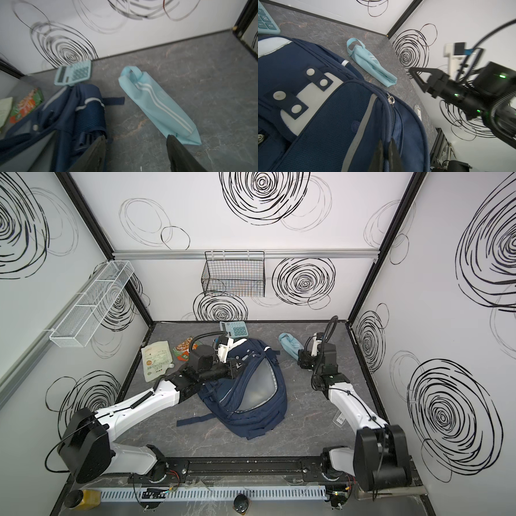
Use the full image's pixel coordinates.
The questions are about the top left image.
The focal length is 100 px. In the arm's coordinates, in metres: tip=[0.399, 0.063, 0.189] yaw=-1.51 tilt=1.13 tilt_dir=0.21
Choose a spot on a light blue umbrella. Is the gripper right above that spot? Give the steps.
Light blue umbrella: pixel (157, 107)
Going straight down, the gripper lands at: (156, 152)
Offset right in the image ≈ 0.022 m
Offset up in the image ≈ 0.078 m
Image right, in the arm's axes = (cos(yaw), sin(yaw)) = (cos(-1.51), sin(-1.51)) = (0.061, -0.998)
Image up, in the arm's axes = (-sin(yaw), cos(yaw)) = (0.998, 0.061)
Move = offset right × image right + offset up × image up = 0.022 × (0.061, -0.998) + 0.078 × (0.998, 0.061) = (0.079, -0.017) m
New position = tip + move = (0.399, 0.063) + (0.079, -0.017) = (0.478, 0.046) m
Distance to move = √(0.079² + (-0.017)²) = 0.081 m
Lined up (within 0.02 m)? 0.081 ≥ 0.02, so no
